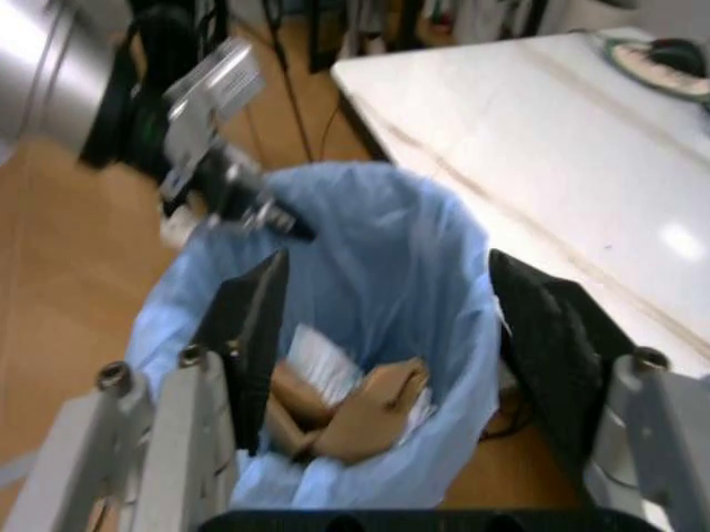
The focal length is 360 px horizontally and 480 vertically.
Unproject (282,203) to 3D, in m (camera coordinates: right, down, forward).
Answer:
(-0.064, -0.044, 0.330)

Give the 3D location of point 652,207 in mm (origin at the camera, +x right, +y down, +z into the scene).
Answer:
(388, -57, 458)

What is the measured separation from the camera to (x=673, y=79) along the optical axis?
70.2cm

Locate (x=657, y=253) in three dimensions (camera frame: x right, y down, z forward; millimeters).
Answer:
(350, -11, 406)

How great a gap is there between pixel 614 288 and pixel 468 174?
0.186 m

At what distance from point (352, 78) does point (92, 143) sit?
0.424 m

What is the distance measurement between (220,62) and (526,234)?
337 millimetres

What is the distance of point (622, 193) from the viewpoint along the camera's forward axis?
47.1cm

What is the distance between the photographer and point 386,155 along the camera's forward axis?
47.6 cm

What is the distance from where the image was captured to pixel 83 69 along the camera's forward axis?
0.224 metres

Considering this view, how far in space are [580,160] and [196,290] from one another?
51.9cm

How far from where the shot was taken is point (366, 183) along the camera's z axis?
34.4 cm

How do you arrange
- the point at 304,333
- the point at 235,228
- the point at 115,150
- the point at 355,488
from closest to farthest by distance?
the point at 355,488 → the point at 115,150 → the point at 235,228 → the point at 304,333

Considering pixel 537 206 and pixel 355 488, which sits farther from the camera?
pixel 537 206

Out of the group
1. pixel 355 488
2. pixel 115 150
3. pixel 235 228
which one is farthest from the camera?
pixel 235 228

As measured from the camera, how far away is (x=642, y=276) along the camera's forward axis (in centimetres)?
38.3

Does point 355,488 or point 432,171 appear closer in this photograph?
point 355,488

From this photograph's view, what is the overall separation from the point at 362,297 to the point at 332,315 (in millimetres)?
41

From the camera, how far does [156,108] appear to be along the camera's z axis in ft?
0.843

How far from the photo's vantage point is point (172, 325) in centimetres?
24.5

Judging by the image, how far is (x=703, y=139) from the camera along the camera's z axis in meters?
0.560

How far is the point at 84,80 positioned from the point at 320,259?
22.3 centimetres

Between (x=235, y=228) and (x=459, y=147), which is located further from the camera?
(x=459, y=147)
